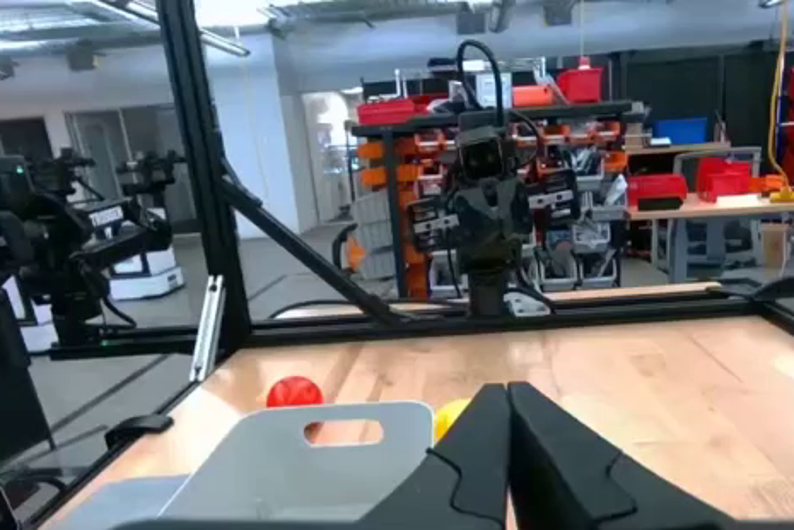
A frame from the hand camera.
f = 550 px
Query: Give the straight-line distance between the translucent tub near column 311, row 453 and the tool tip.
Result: 31.9 cm.
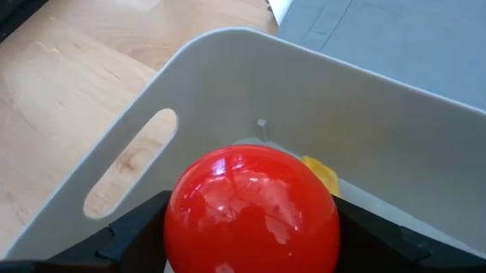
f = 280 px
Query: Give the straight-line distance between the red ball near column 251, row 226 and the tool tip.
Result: 4.0 cm.
